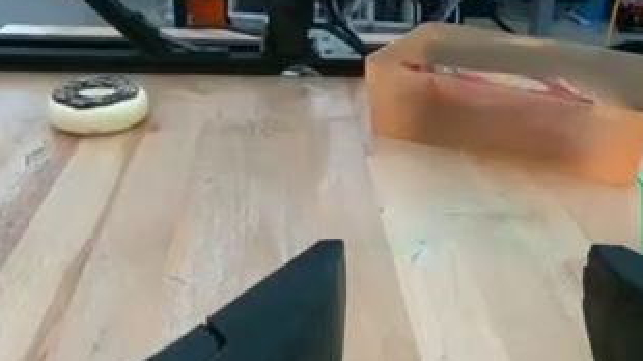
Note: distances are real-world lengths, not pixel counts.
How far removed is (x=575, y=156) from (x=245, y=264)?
11.48 inches

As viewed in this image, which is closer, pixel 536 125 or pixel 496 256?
pixel 496 256

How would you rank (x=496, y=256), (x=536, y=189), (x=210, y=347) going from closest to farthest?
(x=210, y=347), (x=496, y=256), (x=536, y=189)

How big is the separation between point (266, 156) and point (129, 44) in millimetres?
294

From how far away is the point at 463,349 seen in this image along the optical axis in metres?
0.36

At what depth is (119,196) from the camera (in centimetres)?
51.1

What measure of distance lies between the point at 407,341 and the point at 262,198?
184 mm

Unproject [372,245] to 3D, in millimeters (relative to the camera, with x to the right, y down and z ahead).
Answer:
(36, 44, 454)

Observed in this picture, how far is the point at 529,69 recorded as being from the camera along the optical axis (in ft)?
2.31

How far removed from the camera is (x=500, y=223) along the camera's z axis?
48.3 cm

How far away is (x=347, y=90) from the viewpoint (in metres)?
0.73

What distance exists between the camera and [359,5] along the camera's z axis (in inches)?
97.03

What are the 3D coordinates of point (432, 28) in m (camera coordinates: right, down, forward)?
(0.126, -0.172, 0.739)

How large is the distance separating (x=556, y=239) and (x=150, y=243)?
0.911 ft

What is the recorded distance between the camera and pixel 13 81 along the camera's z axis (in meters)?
0.73

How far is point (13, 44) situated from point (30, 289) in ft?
1.55

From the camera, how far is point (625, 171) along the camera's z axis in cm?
52.7

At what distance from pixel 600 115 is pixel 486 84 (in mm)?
97

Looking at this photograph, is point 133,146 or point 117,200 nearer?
point 117,200

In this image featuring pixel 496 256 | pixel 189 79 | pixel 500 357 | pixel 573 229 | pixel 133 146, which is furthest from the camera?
pixel 189 79

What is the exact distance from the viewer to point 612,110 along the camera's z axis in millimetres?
511

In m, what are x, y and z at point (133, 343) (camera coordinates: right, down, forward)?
(-0.097, 0.085, 0.368)

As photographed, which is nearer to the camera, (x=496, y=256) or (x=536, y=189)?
(x=496, y=256)
